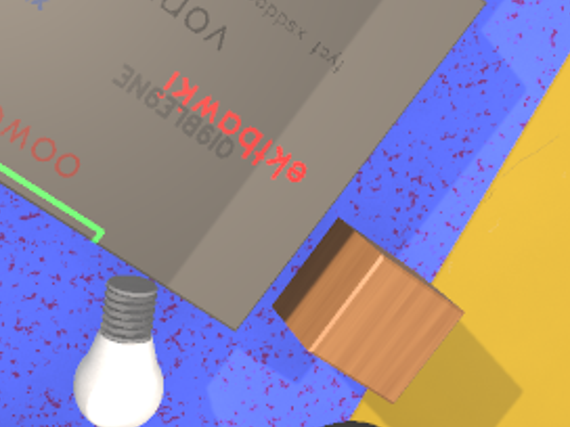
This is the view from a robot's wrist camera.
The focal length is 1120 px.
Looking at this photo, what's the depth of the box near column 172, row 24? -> 25.9 cm
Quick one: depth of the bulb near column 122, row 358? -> 28.4 cm
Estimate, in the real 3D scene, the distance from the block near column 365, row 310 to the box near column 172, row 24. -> 8.8 cm
